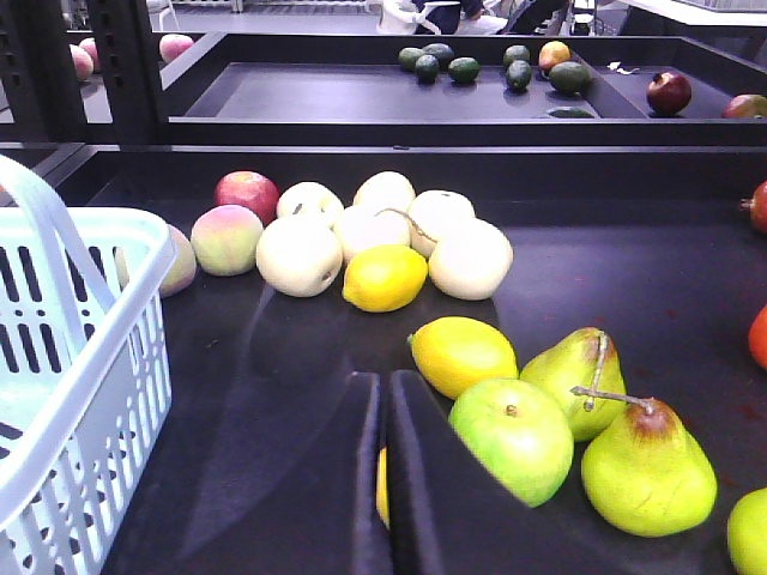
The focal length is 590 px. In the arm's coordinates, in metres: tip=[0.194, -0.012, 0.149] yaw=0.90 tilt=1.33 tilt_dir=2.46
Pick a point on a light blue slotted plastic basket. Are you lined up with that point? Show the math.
Light blue slotted plastic basket: at (89, 359)
Where the gripper would land if lowered straight down: below the image
Offset right in the image ≈ -0.130 m
Offset up in the image ≈ 0.127 m
Image right, in the arm's axes = (cos(yaw), sin(yaw)) = (cos(0.90), sin(0.90)) = (0.622, 0.783)
Image up, in the arm's axes = (-sin(yaw), cos(yaw)) = (-0.783, 0.622)
Move = offset right × image right + offset up × image up = -0.130 × (0.622, 0.783) + 0.127 × (-0.783, 0.622) = (-0.180, -0.023) m
New position = tip + move = (0.194, -0.012) + (-0.180, -0.023) = (0.014, -0.035) m
Length of the move = √((-0.180)² + (-0.023)²) = 0.181 m
Lined up (within 0.02 m)? 0.181 ≥ 0.02, so no
